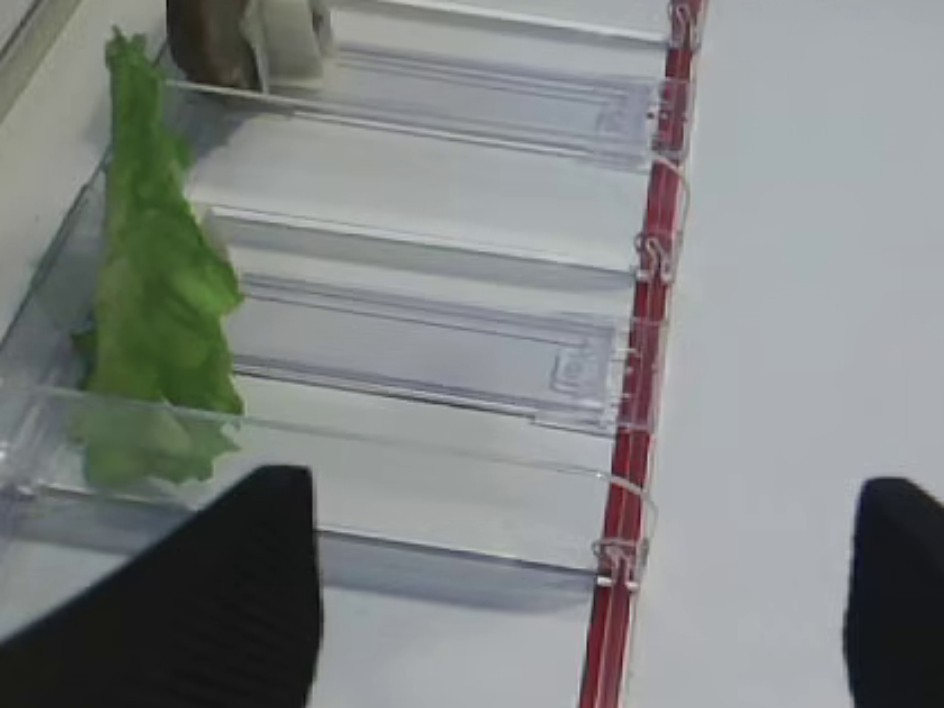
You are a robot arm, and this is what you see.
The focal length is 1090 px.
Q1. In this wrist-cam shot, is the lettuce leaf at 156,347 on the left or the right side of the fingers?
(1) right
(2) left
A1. 2

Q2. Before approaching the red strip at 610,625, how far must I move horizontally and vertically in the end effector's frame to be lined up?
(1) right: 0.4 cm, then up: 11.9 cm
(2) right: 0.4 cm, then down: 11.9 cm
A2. 2

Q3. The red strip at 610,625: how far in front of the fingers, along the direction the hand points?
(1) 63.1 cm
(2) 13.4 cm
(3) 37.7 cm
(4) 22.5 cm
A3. 2

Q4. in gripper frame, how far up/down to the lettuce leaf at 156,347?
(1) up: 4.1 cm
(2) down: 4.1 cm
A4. 2

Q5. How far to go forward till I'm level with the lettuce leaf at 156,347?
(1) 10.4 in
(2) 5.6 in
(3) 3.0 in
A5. 2

